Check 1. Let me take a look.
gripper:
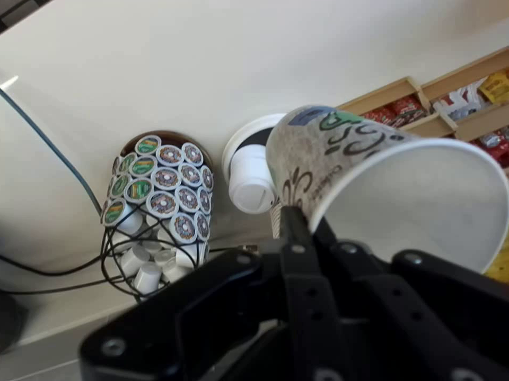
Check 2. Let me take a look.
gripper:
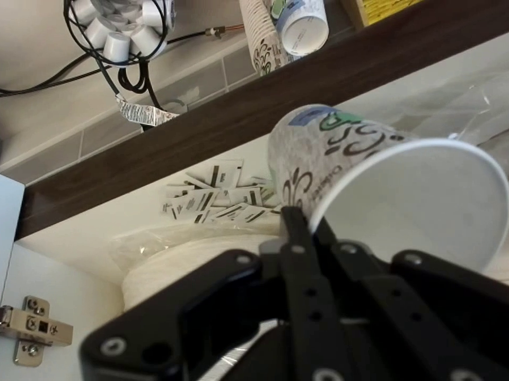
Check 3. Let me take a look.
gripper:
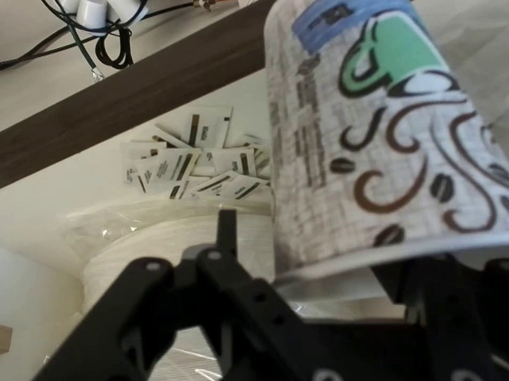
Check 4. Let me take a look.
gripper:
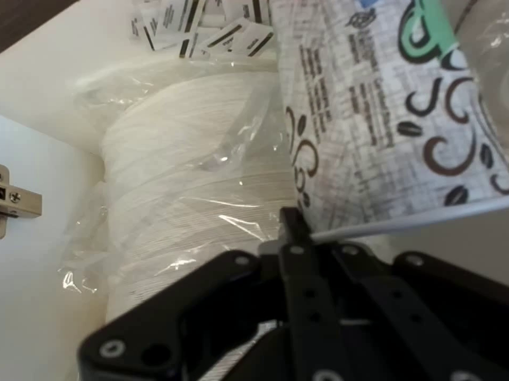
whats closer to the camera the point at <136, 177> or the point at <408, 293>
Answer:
point at <408, 293>
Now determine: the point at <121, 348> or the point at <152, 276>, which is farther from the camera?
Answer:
point at <152, 276>
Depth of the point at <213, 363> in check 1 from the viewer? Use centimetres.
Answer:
11.0
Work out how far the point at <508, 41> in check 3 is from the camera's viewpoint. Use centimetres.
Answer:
16.4
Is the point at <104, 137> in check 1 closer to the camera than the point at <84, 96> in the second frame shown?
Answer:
yes
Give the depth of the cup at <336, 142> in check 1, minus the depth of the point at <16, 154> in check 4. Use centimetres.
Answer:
-11.4
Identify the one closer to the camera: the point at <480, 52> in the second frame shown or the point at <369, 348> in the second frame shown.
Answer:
point at <369, 348> in the second frame shown
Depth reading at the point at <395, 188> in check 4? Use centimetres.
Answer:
12.5
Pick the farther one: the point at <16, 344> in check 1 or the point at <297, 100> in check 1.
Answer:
point at <16, 344> in check 1
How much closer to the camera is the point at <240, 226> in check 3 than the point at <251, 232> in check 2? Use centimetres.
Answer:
8.5
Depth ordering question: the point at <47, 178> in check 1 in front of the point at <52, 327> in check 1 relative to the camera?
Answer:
yes
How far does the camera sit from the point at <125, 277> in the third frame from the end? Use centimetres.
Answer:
38.7
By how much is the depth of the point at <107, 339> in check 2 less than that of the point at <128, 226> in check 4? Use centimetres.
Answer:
17.2
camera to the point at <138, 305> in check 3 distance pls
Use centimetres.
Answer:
9.7
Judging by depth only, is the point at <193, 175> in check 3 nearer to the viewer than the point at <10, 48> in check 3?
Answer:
yes
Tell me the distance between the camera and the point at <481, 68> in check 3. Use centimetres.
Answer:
16.9
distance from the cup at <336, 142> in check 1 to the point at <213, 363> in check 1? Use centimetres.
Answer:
10.2
